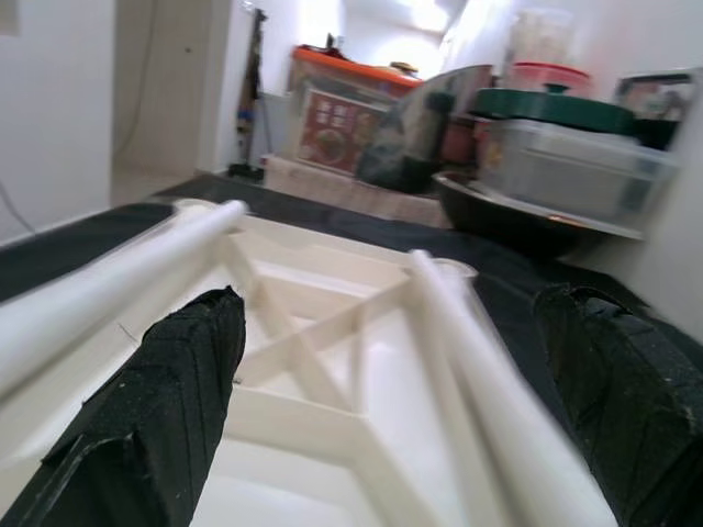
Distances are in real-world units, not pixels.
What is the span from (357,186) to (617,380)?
1.129 meters

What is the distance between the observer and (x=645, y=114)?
2.816 feet

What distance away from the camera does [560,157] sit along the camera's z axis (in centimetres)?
77.4

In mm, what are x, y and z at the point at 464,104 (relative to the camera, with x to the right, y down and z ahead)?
(297, -414, 1181)

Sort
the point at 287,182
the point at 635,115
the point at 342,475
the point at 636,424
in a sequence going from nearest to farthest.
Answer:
1. the point at 636,424
2. the point at 342,475
3. the point at 635,115
4. the point at 287,182

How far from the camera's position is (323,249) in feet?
1.793

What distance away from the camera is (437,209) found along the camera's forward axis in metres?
1.189

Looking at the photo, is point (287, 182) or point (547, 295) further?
point (287, 182)

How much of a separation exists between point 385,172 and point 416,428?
940mm

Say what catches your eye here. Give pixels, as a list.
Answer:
- ribbed underside (328, 361)

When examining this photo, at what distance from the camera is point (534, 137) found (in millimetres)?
771

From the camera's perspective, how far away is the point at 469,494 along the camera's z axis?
10.13 inches

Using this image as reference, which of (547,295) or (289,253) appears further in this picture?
(289,253)

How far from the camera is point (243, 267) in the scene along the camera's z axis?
44.8 centimetres

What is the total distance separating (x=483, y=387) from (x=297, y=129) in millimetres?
1041

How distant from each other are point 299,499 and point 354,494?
0.032 meters

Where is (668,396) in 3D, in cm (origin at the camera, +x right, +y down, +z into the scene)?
(4.5, 2.0, 6.4)

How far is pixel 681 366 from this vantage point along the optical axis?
0.225ft
